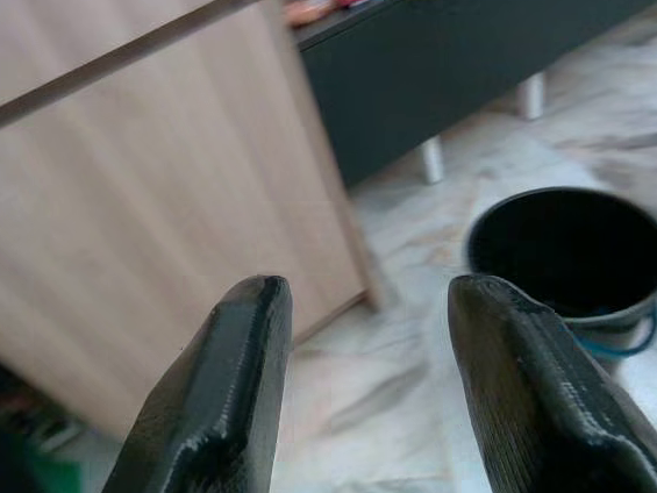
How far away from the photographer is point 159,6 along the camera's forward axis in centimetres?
57.2

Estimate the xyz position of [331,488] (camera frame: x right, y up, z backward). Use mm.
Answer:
(7, -429, -831)

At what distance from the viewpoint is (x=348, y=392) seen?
0.949 meters

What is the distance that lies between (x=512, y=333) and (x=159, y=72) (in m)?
0.632

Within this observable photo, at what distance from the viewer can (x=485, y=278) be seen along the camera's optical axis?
0.306 ft

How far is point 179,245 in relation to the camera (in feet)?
2.430

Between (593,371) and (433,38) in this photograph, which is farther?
(433,38)

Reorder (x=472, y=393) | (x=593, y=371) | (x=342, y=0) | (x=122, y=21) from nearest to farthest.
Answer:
(x=593, y=371), (x=472, y=393), (x=122, y=21), (x=342, y=0)

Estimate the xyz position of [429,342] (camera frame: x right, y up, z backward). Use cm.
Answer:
(21.0, -19.8, -97.9)

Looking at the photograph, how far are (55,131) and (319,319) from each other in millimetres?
587

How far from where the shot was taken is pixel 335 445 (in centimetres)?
88.1

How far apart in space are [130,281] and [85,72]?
1.000 feet

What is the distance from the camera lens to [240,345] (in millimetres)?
68

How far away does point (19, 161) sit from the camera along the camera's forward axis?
575mm

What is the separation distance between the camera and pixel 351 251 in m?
0.938

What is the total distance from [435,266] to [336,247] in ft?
1.056
